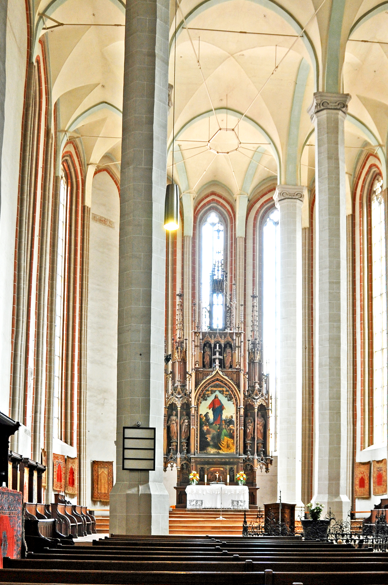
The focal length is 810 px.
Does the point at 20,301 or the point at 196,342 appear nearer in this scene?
the point at 20,301

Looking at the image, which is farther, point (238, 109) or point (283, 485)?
point (238, 109)

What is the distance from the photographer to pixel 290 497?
22.3 meters

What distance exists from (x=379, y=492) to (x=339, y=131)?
418 inches

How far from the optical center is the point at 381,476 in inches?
917

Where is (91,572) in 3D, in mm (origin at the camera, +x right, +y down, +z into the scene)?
(-428, 1174, 3394)

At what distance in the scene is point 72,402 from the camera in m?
25.9

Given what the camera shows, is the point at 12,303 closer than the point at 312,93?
Yes

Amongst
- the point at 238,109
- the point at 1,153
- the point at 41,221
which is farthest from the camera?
the point at 238,109

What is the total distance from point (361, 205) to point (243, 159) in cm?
545

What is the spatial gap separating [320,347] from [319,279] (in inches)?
64.2

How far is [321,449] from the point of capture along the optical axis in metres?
17.8

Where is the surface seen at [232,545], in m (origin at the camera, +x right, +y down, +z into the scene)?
(0.32, 2.10, 6.70)

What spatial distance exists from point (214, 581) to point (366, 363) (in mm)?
22758

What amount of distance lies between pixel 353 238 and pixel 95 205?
29.9 ft

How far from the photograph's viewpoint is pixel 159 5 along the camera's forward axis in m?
14.2

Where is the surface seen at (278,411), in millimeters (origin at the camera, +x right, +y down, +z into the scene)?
(2538, 3574, 24296)

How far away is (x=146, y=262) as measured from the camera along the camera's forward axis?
1345 cm

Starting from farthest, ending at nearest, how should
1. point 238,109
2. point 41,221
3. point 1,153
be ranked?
point 238,109, point 41,221, point 1,153

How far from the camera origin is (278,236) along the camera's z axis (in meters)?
27.3

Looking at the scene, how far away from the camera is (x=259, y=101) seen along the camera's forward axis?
25108 mm

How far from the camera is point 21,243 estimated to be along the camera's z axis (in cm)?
1820

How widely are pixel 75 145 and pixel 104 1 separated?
709cm
